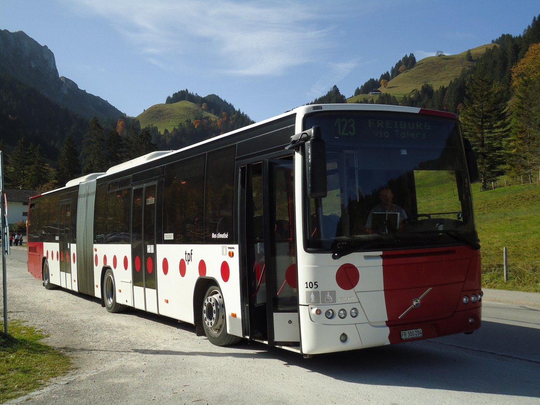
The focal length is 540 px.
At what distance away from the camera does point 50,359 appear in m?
7.93

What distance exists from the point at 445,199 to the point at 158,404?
426 centimetres

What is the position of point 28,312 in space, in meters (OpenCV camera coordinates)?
(-6.05, 2.75, 13.54)

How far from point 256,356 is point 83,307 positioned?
8.27m

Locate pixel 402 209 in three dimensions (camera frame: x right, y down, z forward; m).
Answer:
(1.61, 0.09, 6.58)

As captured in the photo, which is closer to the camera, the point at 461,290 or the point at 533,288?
the point at 461,290

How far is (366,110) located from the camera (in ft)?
22.2

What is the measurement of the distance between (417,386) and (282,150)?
10.6 feet

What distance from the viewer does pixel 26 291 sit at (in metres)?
19.0

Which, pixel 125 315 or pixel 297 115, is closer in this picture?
pixel 297 115

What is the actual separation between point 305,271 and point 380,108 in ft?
7.59

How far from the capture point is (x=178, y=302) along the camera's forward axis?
977cm

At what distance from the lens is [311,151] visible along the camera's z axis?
6027 mm

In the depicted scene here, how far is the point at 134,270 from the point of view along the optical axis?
11852 millimetres

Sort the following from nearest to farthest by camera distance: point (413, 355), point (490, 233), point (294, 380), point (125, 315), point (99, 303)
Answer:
1. point (294, 380)
2. point (413, 355)
3. point (125, 315)
4. point (99, 303)
5. point (490, 233)

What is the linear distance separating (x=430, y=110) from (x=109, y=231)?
894 centimetres

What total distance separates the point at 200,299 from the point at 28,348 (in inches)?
110

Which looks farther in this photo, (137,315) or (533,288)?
(533,288)

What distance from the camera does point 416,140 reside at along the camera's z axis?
22.7 ft

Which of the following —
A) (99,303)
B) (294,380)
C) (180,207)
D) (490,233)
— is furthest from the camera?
(490,233)

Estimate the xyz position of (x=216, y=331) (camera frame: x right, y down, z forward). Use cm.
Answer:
(-85, 206, 861)

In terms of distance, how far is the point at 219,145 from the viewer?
875 centimetres

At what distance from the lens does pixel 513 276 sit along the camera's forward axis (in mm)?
17406
